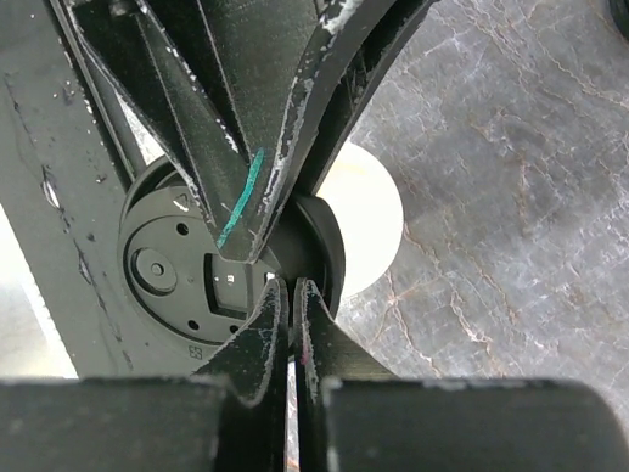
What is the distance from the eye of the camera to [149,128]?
116 millimetres

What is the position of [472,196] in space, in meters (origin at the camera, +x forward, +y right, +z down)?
(0.331, 0.109, -0.027)

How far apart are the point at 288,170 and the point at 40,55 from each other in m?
0.367

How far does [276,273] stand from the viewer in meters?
0.144

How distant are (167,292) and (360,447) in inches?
5.66

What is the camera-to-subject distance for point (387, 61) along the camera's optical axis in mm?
116

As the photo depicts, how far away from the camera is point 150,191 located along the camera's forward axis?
152 millimetres

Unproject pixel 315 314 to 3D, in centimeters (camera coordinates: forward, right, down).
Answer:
(11.2, 0.0, 1.8)

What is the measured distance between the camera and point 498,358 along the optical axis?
0.343 metres

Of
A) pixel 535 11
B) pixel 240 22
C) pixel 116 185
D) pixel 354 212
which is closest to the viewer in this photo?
pixel 240 22

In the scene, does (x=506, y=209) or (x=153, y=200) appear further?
(x=506, y=209)

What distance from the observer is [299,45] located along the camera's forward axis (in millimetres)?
87

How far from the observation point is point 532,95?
315 millimetres

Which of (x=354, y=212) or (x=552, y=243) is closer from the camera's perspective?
(x=354, y=212)

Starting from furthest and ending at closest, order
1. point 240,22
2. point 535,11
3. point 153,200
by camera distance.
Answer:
1. point 535,11
2. point 153,200
3. point 240,22

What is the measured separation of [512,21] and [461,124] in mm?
73

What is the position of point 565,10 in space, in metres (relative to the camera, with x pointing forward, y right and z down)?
(0.304, 0.161, -0.145)

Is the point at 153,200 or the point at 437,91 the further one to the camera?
the point at 437,91

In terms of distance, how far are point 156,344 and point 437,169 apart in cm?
26.2

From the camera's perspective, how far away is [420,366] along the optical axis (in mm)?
354

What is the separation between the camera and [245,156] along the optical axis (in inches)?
4.33

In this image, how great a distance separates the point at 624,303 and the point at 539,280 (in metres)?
0.055

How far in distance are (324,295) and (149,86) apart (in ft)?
0.275
